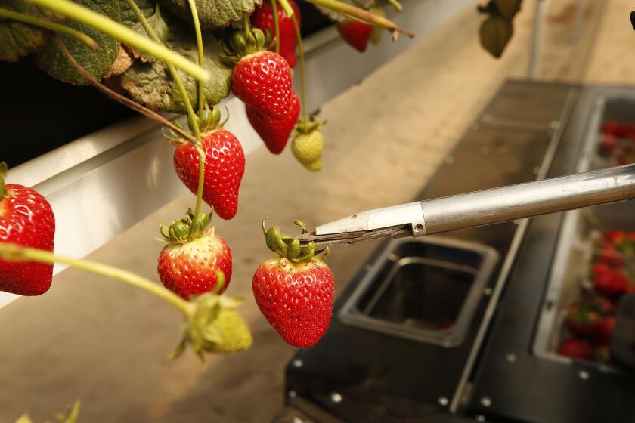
Operator: Planning a pinch grasp on the green strawberry at pixel (308, 146): how wide is it?
Robot: 0.016 meters.
Operator: What depth would a depth sensor at the camera report for the green strawberry at pixel (308, 146)?
(1) 0.267 meters (2) 0.143 meters (3) 0.499 meters (4) 0.934 meters
Robot: 3
Operator: For the red strawberry at pixel (294, 290), is its width over 0.019 meters?
(1) No (2) Yes
Robot: 2
